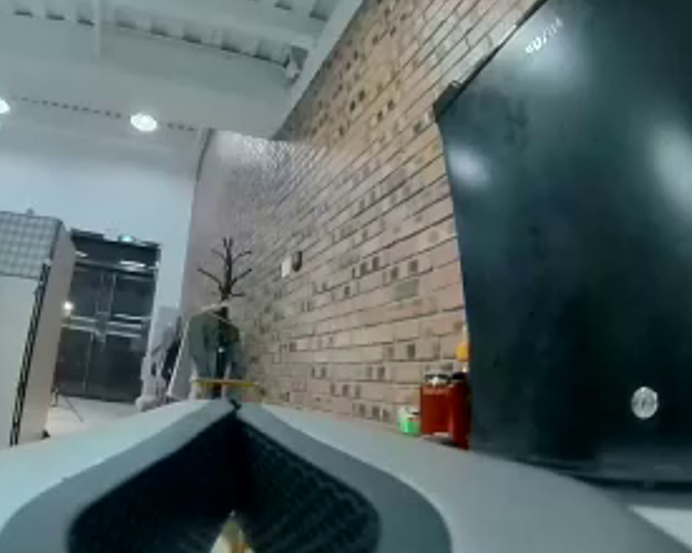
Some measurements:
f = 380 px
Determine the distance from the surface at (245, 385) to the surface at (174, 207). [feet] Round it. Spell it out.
thirteen feet

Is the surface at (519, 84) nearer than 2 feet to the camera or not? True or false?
true

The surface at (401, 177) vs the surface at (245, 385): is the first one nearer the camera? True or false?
true

